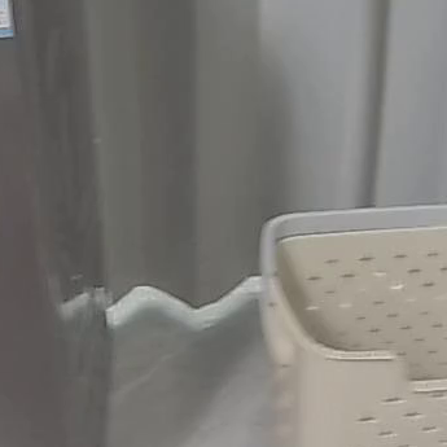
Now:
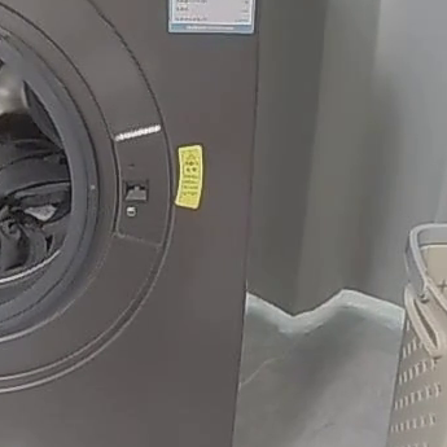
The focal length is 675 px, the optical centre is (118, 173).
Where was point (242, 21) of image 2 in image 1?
out of view
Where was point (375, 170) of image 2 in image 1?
[268, 152]
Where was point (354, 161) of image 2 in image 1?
[243, 144]
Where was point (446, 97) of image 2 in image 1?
[336, 71]
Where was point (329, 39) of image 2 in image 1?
[201, 19]
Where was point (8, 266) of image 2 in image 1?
out of view
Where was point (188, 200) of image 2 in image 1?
out of view
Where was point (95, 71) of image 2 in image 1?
out of view
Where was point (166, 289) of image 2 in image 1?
out of view
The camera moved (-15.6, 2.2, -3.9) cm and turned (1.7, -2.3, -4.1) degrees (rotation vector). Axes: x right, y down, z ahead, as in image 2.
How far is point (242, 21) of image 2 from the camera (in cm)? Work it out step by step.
In image 1: out of view, so can't triangulate
Depth ≈ 51.4 cm
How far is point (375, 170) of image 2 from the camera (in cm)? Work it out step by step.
In image 1: (268, 152)
Lens distortion: too large to triangulate
Depth ≈ 115.1 cm
